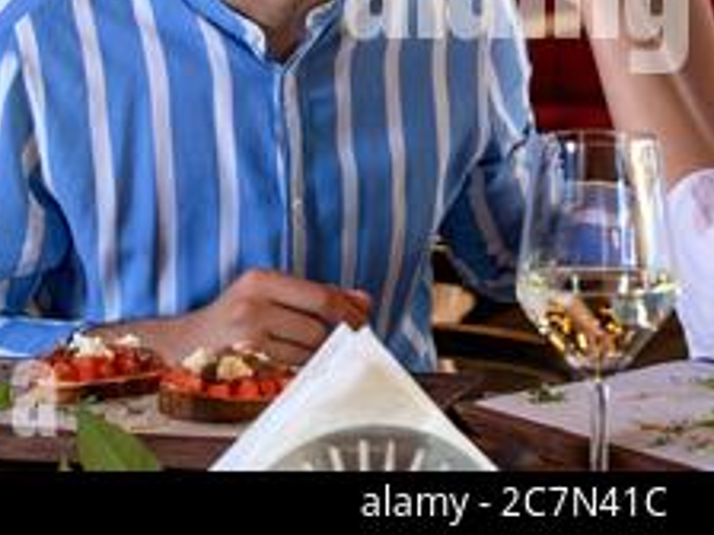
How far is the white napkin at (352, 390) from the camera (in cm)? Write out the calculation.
Edge pixels: (209, 469), (497, 469)
Real size ~ 12.9 cm
Size in the image = 497 - 209 = 288 px
Focal length ~ 3400 px
Depth = focal length * real size / size in the image = 3400 * 12.9 / 288 = 152.3 cm
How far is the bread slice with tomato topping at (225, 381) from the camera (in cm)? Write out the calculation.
Edge pixels: (159, 380), (290, 380)
Real size ~ 7.5 cm
Size in the image = 290 - 159 = 131 px
Depth = focal length * real size / size in the image = 3400 * 7.5 / 131 = 194.7 cm
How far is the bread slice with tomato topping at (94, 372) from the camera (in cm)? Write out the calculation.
Edge pixels: (46, 370), (159, 359)
Real size ~ 6.7 cm
Size in the image = sqrt((159 - 46)**2 + (370 - 359)**2) = 114 px
Depth = focal length * real size / size in the image = 3400 * 6.7 / 114 = 199.8 cm
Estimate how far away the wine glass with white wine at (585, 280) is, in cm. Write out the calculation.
Edge pixels: (595, 130), (595, 470)
Real size ~ 17.8 cm
Size in the image = 470 - 130 = 340 px
Depth = focal length * real size / size in the image = 3400 * 17.8 / 340 = 178.0 cm
